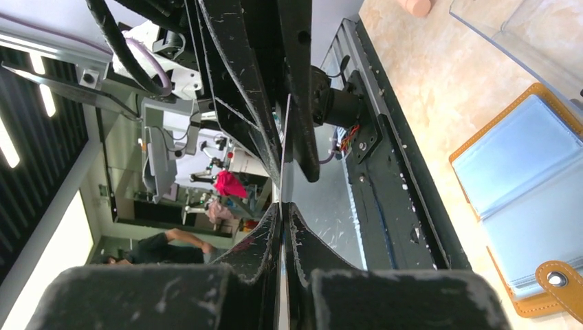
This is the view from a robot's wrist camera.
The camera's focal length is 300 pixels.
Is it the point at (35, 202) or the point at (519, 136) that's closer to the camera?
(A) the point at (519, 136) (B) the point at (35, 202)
(A) the point at (519, 136)

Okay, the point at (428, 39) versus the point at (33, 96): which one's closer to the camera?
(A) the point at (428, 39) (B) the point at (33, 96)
(A) the point at (428, 39)

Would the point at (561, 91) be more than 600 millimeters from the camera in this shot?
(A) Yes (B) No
(B) No

